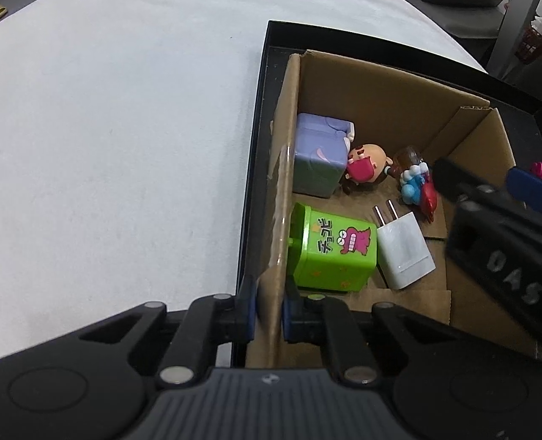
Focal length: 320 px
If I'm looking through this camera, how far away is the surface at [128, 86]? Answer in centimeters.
26.7 centimeters.
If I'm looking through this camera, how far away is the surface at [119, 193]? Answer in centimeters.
22.5 centimeters.
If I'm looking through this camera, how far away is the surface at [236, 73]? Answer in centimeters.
28.4 centimeters.
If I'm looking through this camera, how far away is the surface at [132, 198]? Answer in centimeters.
22.5 centimeters.
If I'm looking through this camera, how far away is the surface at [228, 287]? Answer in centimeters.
20.9 centimeters.
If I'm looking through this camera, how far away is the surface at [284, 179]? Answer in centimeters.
13.2 centimeters.
